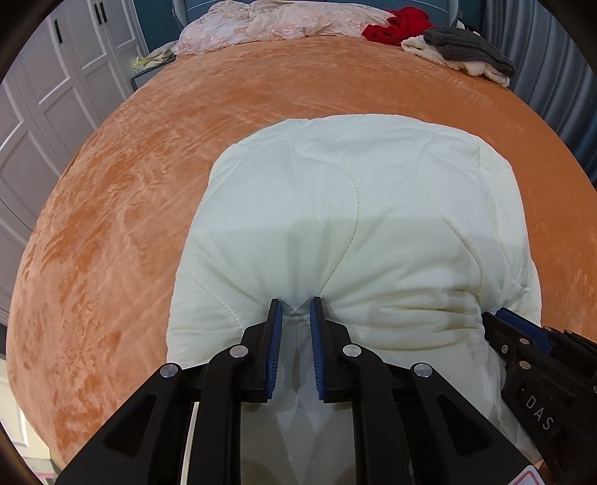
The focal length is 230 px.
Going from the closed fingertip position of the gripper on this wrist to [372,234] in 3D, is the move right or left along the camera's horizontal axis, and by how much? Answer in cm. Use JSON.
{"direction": "right", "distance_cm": 3.5}

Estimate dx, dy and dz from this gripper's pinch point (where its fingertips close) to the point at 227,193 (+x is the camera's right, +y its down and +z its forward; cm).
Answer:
(-4.5, -6.9, 0.4)

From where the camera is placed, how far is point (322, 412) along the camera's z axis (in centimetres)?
8.9

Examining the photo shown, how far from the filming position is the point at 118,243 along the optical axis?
209 millimetres

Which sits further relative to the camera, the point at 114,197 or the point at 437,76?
the point at 437,76

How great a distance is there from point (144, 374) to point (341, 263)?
18.4 cm

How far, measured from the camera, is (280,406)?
0.303 feet

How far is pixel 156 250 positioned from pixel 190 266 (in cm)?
11.2

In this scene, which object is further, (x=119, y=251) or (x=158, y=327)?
(x=119, y=251)

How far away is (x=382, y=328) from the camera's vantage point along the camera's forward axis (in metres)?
0.103

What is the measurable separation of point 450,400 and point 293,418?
0.238ft

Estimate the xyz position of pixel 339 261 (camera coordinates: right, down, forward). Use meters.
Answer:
(0.019, 0.006, 0.111)

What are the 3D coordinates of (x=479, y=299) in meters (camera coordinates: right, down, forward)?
(0.105, 0.029, 0.103)

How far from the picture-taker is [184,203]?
0.229 meters

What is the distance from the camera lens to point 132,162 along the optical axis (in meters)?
0.290

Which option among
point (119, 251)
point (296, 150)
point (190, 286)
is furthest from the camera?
point (119, 251)

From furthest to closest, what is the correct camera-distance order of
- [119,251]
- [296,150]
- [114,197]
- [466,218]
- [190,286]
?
[114,197], [119,251], [296,150], [190,286], [466,218]

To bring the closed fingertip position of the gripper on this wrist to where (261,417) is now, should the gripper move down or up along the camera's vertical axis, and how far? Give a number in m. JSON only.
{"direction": "down", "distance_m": 0.046}

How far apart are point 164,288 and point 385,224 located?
18.5 cm

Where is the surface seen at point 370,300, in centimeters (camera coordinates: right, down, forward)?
(3.5, 2.5, 10.8)

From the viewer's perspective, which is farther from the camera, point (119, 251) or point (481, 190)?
point (119, 251)

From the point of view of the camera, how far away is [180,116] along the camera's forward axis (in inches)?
13.75

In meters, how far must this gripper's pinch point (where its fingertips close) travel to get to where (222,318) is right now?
0.044

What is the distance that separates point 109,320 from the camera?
0.164 meters

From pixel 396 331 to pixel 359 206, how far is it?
64mm

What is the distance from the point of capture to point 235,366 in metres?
0.068

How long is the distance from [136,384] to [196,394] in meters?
0.145
